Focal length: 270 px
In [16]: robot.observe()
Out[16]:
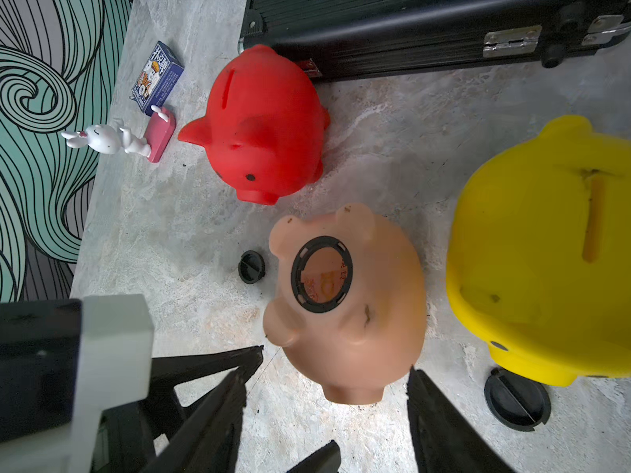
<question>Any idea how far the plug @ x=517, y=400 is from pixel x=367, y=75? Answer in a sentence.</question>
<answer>Measured in 3D, the distance from the plug @ x=517, y=400 to pixel x=367, y=75 is 0.270 m.</answer>
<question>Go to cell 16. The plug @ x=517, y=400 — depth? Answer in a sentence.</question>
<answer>Looking through the camera, the plug @ x=517, y=400 is about 0.183 m away.</answer>
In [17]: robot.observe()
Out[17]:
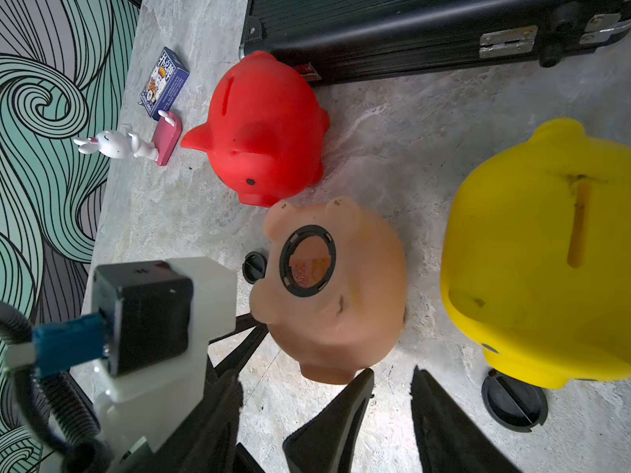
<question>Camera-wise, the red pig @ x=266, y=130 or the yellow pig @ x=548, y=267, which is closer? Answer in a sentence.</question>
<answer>Comparing the red pig @ x=266, y=130 and the yellow pig @ x=548, y=267, the smaller distance from the camera belongs to the yellow pig.</answer>
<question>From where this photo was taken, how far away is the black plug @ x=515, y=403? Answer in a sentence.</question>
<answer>The z-distance from the camera to the black plug @ x=515, y=403 is 0.183 m.</answer>
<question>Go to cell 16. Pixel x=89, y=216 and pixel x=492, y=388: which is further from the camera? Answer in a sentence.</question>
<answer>Between pixel x=89, y=216 and pixel x=492, y=388, the greater distance from the camera belongs to pixel x=89, y=216.</answer>
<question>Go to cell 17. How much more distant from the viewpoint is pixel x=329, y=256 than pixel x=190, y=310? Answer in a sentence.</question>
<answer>The difference in camera distance, pixel x=329, y=256 minus pixel x=190, y=310, is 0.051 m.</answer>
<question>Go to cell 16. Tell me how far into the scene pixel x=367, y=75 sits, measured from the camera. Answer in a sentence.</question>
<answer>The distance between the camera and pixel x=367, y=75 comes out to 0.246 m.</answer>
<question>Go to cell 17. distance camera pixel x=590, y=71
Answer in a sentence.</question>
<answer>The depth of pixel x=590, y=71 is 0.179 m.</answer>
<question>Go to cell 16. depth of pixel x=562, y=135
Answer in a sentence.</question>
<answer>Relative to the camera, pixel x=562, y=135 sits at a depth of 0.122 m.</answer>
